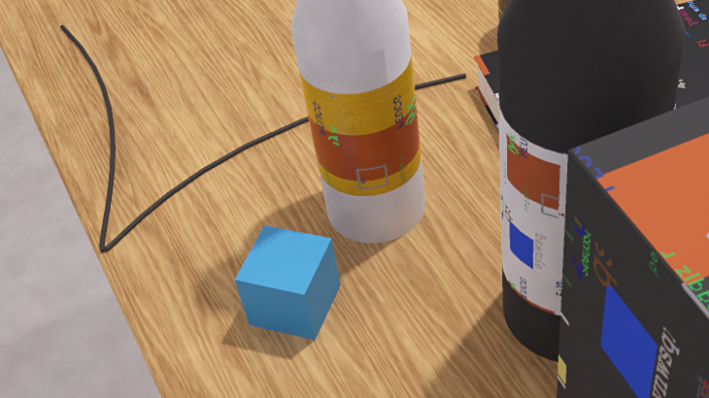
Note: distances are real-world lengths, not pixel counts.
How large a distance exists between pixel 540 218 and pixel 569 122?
63 millimetres

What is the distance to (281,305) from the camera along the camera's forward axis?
553mm

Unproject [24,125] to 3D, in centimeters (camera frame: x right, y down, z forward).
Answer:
(-68.8, -15.3, 218.6)

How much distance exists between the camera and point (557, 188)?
0.448 metres

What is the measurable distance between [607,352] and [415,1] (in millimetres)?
426

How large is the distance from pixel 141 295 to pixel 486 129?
0.239m

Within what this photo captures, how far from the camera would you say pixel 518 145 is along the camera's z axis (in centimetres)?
44.8

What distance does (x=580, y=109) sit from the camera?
412 mm

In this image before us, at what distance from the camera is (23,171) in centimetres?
208.8

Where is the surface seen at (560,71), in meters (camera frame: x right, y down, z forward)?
(0.080, -0.050, 0.405)

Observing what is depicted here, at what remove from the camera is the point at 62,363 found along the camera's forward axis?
174.2cm

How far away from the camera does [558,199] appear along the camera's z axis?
452 mm

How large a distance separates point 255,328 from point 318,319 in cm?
3.7

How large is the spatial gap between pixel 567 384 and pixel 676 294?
144mm

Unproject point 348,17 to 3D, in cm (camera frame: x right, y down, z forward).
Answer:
(-0.3, -8.7, 50.3)

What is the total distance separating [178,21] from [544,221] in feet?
1.356

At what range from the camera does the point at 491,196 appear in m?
0.626

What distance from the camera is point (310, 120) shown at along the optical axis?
0.567 metres
